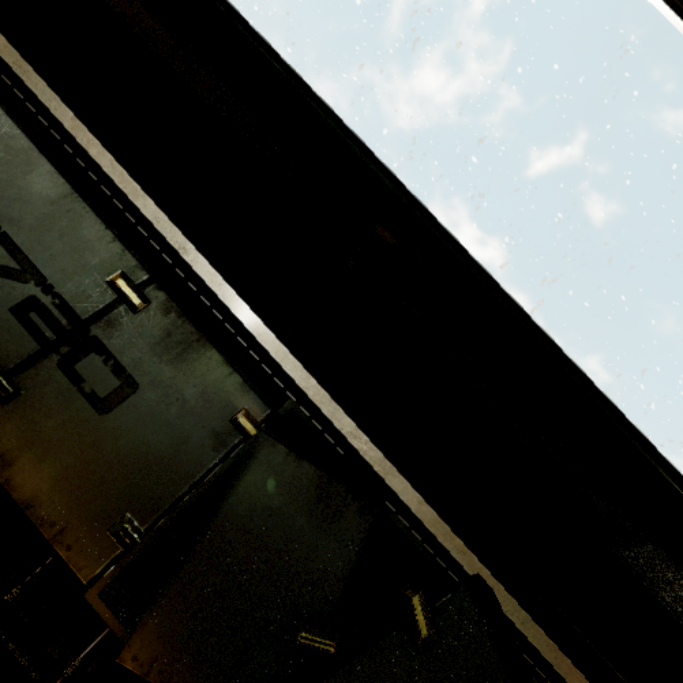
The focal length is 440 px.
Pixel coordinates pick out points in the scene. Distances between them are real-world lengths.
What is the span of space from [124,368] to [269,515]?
54cm

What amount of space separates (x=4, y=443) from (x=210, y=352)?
1.71 ft

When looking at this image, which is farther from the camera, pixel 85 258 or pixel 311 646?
pixel 85 258

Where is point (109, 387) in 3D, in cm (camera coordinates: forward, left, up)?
(114, 61, -12)

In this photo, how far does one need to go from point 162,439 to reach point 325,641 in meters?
0.63

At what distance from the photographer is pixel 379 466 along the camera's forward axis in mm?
1254

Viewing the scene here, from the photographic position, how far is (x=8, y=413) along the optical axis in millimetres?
1057

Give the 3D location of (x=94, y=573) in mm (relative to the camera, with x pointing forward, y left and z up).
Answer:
(1036, 573, -534)

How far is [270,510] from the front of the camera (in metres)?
1.17

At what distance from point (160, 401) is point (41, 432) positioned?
0.28 m

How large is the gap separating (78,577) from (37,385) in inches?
18.3

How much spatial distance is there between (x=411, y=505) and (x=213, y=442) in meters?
0.57

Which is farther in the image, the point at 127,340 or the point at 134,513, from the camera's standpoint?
the point at 127,340

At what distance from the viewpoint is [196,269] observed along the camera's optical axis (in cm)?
125

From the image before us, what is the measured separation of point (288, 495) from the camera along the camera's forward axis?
1.19 meters

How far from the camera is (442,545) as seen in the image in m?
1.27

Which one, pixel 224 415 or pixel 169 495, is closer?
pixel 169 495

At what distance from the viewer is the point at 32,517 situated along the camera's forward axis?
1024mm

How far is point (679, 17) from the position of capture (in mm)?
809

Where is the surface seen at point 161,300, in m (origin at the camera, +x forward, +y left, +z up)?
(1.23, 0.52, 0.12)

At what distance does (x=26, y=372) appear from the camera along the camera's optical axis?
109 cm
